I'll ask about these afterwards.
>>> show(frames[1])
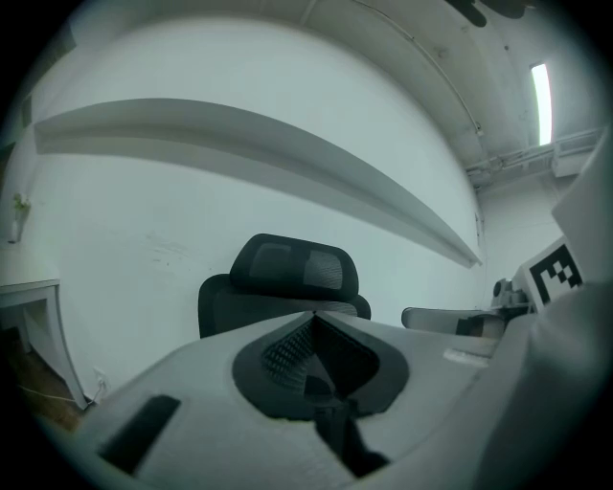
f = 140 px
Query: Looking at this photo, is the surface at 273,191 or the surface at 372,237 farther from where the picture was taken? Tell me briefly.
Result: It's the surface at 372,237.
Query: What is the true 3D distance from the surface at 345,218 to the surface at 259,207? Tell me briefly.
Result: 0.352 m or so.
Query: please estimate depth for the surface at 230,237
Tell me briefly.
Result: The camera is 0.424 m from the surface at 230,237.
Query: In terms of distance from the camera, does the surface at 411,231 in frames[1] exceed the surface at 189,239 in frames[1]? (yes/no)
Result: Yes.
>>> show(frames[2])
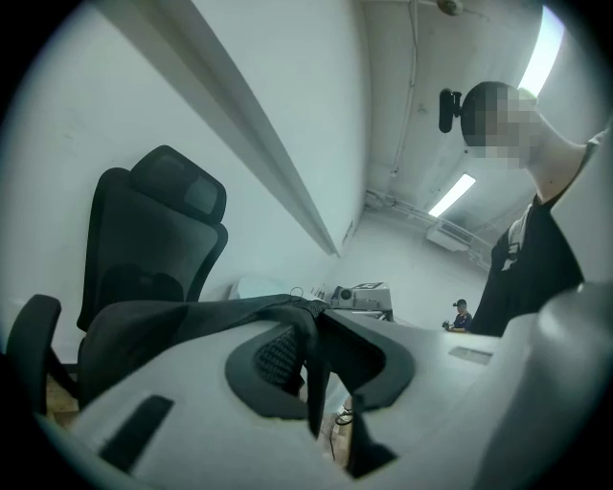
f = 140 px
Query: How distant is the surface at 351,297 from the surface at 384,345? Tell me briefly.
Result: Best guess: 0.193 m.
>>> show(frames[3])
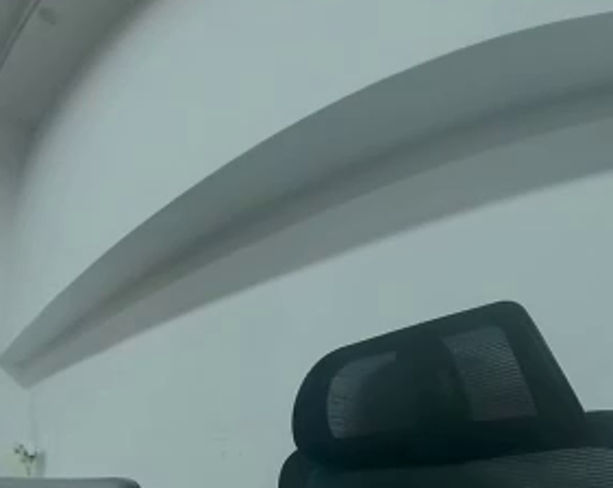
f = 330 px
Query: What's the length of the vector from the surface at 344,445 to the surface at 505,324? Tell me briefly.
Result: roughly 0.268 m
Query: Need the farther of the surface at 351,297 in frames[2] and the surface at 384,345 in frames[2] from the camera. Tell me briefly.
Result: The surface at 351,297 in frames[2] is further away.
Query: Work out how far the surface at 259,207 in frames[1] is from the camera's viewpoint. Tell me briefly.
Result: It's about 0.467 m away.
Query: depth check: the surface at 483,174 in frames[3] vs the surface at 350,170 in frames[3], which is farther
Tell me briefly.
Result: The farther one is the surface at 350,170 in frames[3].
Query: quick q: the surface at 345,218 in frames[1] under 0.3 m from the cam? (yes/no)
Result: No.
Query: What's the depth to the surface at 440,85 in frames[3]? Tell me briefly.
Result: That's 0.463 m.
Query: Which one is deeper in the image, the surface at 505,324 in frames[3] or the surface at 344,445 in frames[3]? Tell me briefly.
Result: That's the surface at 344,445 in frames[3].
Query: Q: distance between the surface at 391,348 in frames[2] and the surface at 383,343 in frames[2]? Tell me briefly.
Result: Around 0.005 m, point to point.
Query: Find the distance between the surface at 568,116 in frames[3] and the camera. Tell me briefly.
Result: It's roughly 0.452 m from the lens.
